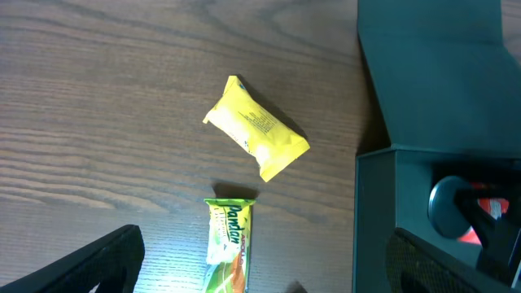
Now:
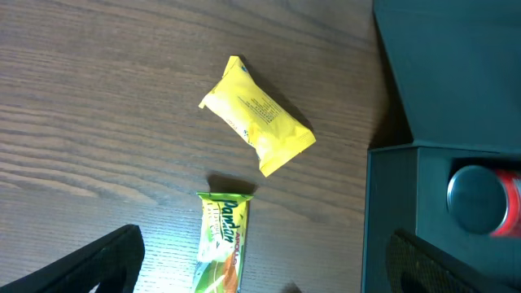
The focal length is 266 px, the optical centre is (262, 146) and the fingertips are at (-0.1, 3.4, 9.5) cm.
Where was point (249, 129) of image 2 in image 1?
[248, 140]
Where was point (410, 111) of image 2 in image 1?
[389, 118]
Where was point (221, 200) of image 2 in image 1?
[226, 205]
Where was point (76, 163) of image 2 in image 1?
[94, 179]
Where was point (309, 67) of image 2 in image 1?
[300, 82]
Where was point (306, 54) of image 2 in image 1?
[297, 70]
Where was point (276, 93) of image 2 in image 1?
[271, 106]
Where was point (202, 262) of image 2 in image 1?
[211, 264]
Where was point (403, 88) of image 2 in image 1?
[382, 97]
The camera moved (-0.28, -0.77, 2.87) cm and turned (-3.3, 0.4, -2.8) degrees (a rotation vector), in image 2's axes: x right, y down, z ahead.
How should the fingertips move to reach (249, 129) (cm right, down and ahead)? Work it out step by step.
Match in image 1: (248, 140)
Lens distortion: small
Without the rotation = (248, 140) rotated by (3.3, -0.4, 2.8) degrees = (247, 124)
Shift in y = 124 - 129 = -5 px, too small to triangulate
Depth ~ 25.6 cm
Right of the camera = (x - centre x) * depth / focal length = (249 - 262) * 25.6 / 266 = -1.3 cm
Down from the camera = (y - centre y) * depth / focal length = (129 - 146) * 25.6 / 266 = -1.6 cm
From the fingertips = (right, down, depth) - fingertips = (-1.3, -1.6, 25.6) - (-0.1, 3.4, 9.5) = (-1.2, -5.0, 16.1) cm
If I closed now, would that point be between the fingertips? no
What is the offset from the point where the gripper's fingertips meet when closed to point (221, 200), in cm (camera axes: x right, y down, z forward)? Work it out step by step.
Match in image 1: (226, 205)
Lens distortion: small
Without the rotation = (226, 205) rotated by (3.3, -0.4, 2.8) degrees = (222, 187)
Shift in y = 187 - 200 = -13 px
Pixels from centre = 187 - 146 = 41 px
Depth = (focal length * move down - pixels from centre * move ahead) / shift = (266 * (-0.77) - 41 * 2.87) / (-13) = (-204.82 - 117.67) / (-13) = -322.49 / (-13) = 24.8 cm
Right of the camera = (x - centre x) * depth / focal length = (221 - 262) * 24.8 / 266 = -3.8 cm
Down from the camera = (y - centre y) * depth / focal length = (200 - 146) * 24.8 / 266 = 5.0 cm
From the fingertips = (right, down, depth) - fingertips = (-3.8, 5.0, 24.8) - (-0.1, 3.4, 9.5) = (-3.7, 1.6, 15.3) cm
If I closed now, would that point be between the fingertips? no
